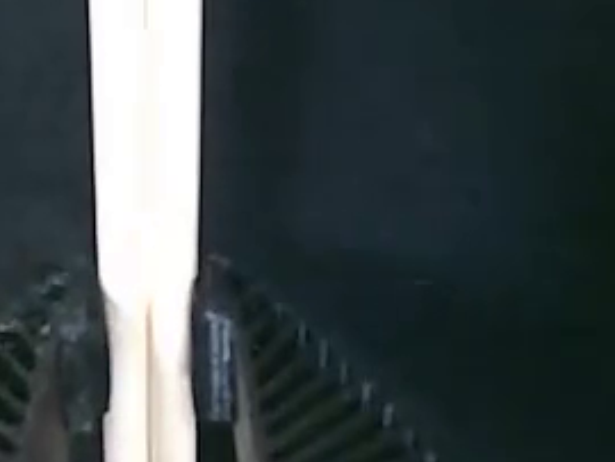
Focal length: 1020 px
Depth reading at the spot at [522, 183] (cm)?
Answer:
15.0 cm
How do the spot at [3, 385] and the spot at [402, 262] compare, which is closer to the camera?
Answer:
the spot at [3, 385]
Tell me if the spot at [115, 14] is nearer to the camera than 7 cm.
Answer:
no
Does the gap between the lens and the spot at [443, 144] exceed 29 cm?
Answer:
no
Tell me the distance from the camera to the spot at [267, 30]. [cm]
Answer:
13.8 cm
Tell me how far into the scene the spot at [433, 335] sits, measured from the camera. [cm]
Answer:
15.6 cm
